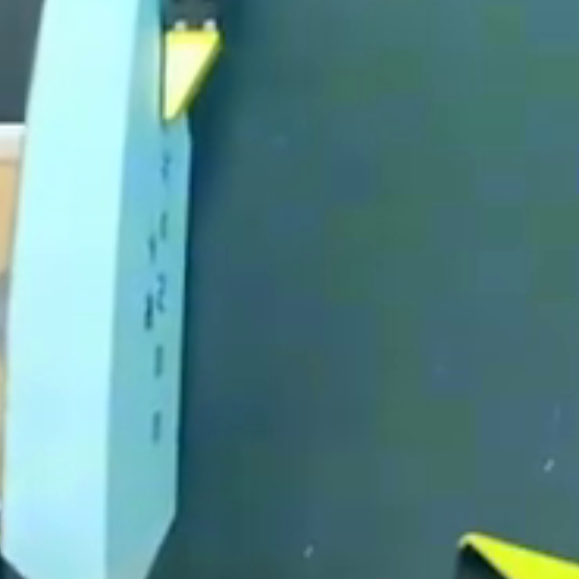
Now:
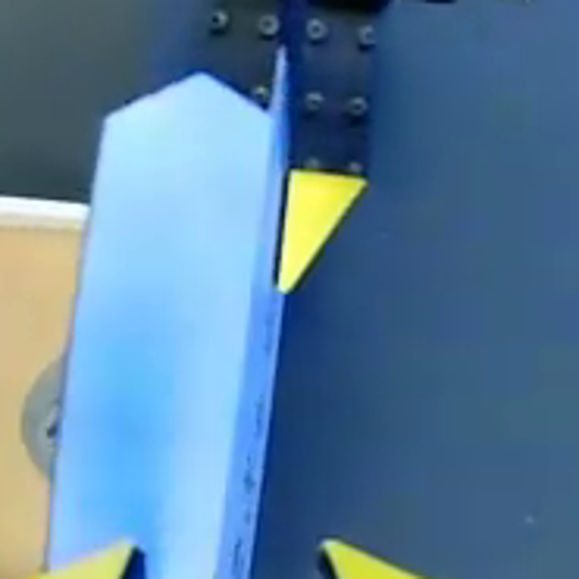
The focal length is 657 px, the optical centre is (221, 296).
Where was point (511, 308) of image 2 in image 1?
[390, 192]
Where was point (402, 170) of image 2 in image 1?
[283, 93]
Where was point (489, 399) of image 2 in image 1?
[381, 268]
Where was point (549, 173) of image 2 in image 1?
[412, 86]
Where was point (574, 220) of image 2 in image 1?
[439, 121]
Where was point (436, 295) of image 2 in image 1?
[322, 186]
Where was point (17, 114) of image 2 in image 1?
out of view
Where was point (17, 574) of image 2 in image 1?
out of view
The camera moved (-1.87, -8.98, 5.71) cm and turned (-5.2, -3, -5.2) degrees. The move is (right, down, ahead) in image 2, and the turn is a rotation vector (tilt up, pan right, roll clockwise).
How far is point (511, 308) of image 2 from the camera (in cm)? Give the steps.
Match in image 1: (390, 192)
Lens distortion: too large to triangulate
Estimated depth ≈ 30.5 cm
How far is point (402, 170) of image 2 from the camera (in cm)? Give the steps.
Match in image 1: (283, 93)
Lens distortion: too large to triangulate
Estimated depth ≈ 31.1 cm
